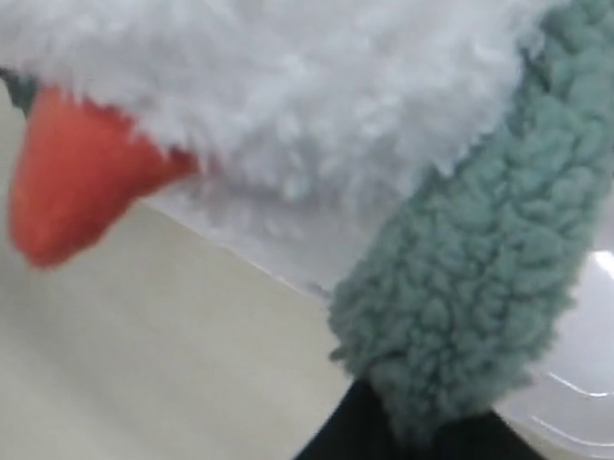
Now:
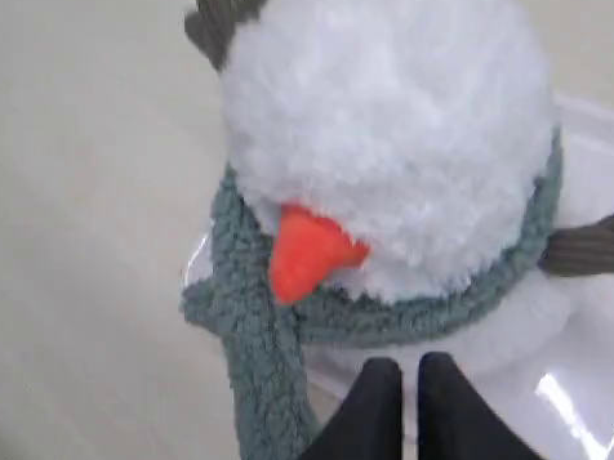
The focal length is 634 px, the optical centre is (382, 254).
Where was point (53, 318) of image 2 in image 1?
out of view
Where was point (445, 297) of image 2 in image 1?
moved
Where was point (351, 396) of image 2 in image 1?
on the gripper
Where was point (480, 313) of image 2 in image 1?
moved
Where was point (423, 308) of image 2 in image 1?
moved
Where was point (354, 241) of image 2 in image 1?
moved
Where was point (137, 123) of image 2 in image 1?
out of view
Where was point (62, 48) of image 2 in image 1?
out of view
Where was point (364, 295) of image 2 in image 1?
moved
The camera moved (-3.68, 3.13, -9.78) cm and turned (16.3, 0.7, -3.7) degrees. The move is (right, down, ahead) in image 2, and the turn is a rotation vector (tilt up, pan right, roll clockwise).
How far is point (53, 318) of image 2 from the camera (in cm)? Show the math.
In image 1: out of view, so can't triangulate
Estimated depth ~ 38.2 cm
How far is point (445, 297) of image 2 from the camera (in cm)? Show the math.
In image 1: it moved, so can't triangulate
Estimated depth ~ 21.9 cm
